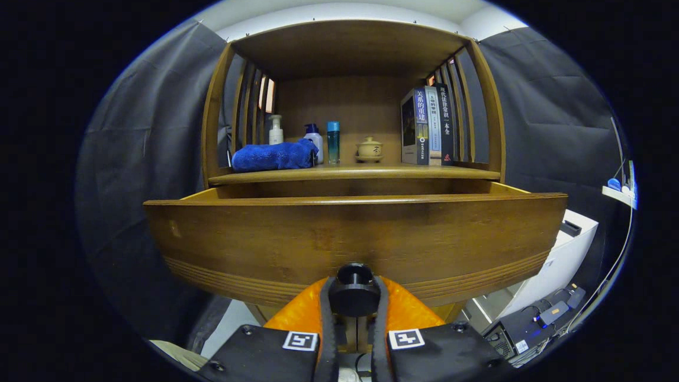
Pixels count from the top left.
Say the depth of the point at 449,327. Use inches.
2 in.
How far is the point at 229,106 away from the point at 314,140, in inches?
35 in.
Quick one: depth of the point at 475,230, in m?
0.14 m.
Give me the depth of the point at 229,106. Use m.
0.99 m.
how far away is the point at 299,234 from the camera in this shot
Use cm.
15 cm.
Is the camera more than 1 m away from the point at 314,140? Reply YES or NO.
NO.
